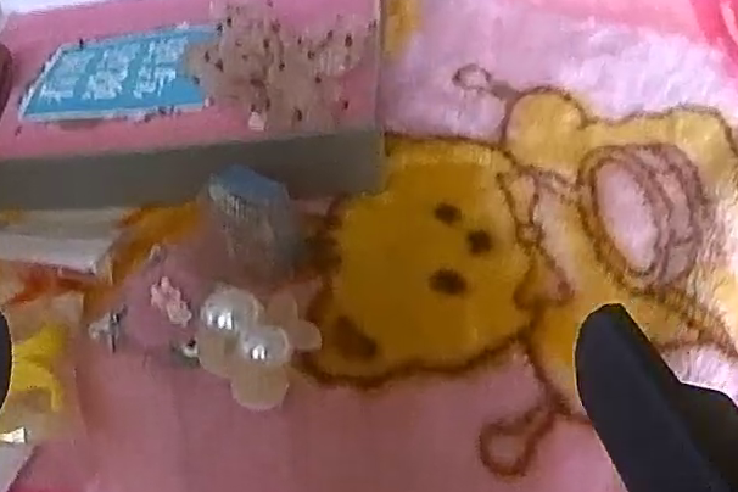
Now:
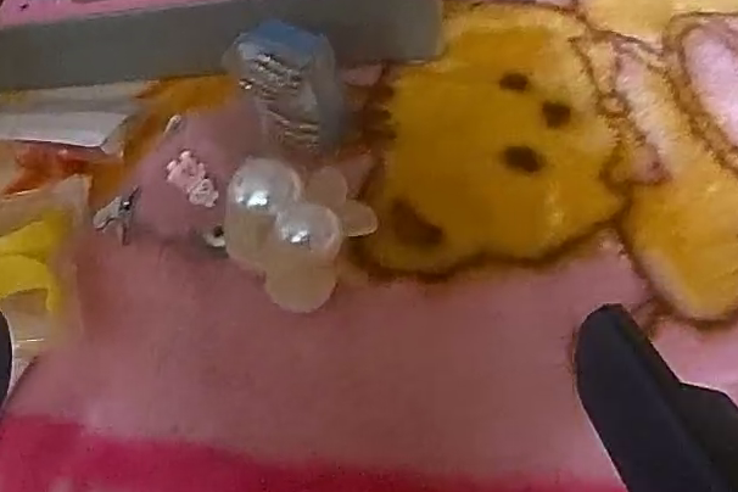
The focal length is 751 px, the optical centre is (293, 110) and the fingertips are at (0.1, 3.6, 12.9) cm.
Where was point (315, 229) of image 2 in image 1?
[271, 345]
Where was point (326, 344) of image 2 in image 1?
[281, 434]
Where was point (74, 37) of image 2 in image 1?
[65, 167]
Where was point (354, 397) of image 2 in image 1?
[304, 477]
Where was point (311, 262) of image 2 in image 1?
[267, 371]
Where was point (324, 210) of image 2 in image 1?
[278, 329]
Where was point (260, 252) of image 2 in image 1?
[226, 363]
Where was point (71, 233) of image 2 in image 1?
[69, 342]
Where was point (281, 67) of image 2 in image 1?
[245, 207]
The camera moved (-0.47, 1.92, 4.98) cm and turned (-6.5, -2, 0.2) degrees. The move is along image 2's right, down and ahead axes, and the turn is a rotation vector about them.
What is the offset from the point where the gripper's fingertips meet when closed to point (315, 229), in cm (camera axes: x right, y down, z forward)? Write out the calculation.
In image 1: (271, 345)
Lens distortion: too large to triangulate
Estimated depth: about 20.8 cm
Right of the camera = (x - centre x) * depth / focal length = (315 - 293) * 20.8 / 751 = 0.6 cm
Down from the camera = (y - centre y) * depth / focal length = (229 - 110) * 20.8 / 751 = 3.3 cm
Offset = (right, down, depth) - fingertips = (0.6, 3.3, 20.8) - (0.1, 3.6, 12.9) = (0.5, -0.3, 7.9) cm
Between the fingers? no
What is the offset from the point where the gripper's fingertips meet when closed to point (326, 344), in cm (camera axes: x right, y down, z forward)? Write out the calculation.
In image 1: (281, 434)
Lens distortion: too large to triangulate
Estimated depth: about 20.8 cm
Right of the camera: about 1.0 cm
Down from the camera: about 6.7 cm
Offset = (right, down, depth) - fingertips = (1.0, 6.7, 20.8) - (0.1, 3.6, 12.9) = (0.9, 3.1, 7.9) cm
Between the fingers? no
